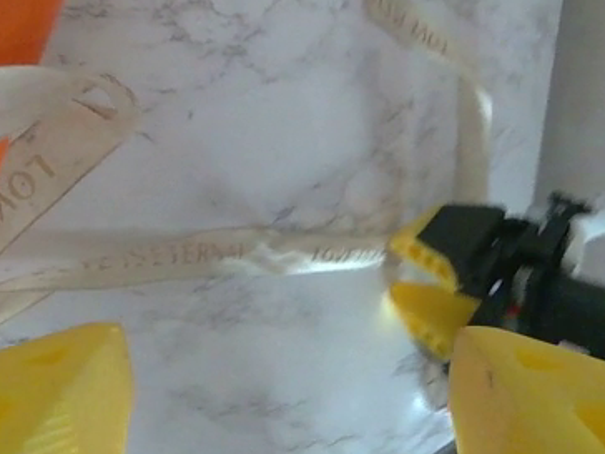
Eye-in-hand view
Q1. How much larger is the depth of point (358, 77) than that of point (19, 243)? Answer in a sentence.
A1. Along the optical axis, point (358, 77) is offset behind point (19, 243) by 0.116 m.

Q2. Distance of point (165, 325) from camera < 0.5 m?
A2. Yes

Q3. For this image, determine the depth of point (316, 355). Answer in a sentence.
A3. Measured from the camera, point (316, 355) is 0.404 m away.

